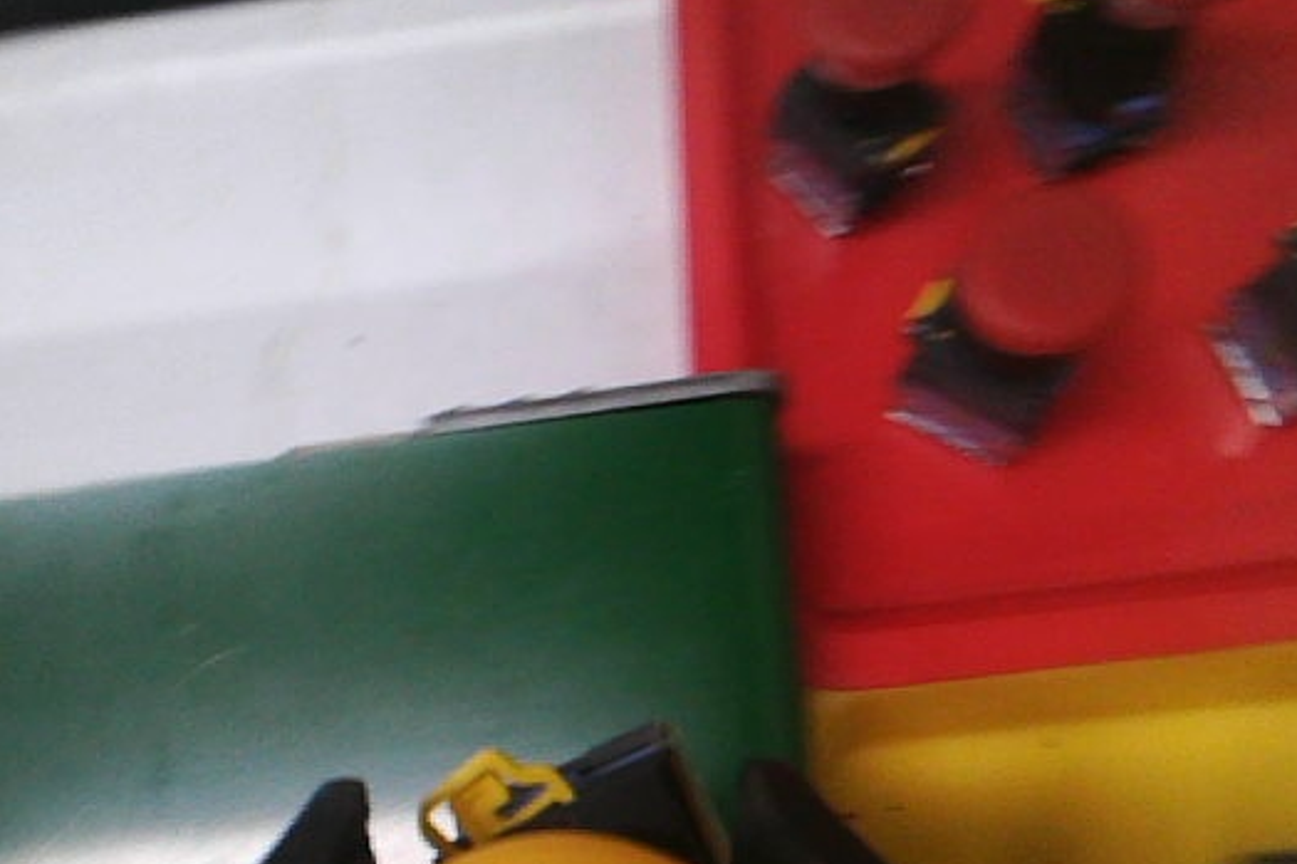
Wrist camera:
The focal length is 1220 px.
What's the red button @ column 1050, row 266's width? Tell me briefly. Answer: That'd be about 3.2 cm.
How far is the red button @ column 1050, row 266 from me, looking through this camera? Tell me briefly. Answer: Around 25.6 cm.
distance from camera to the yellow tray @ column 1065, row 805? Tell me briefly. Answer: Looks like 30.1 cm.
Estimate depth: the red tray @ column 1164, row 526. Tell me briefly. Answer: About 31.4 cm.
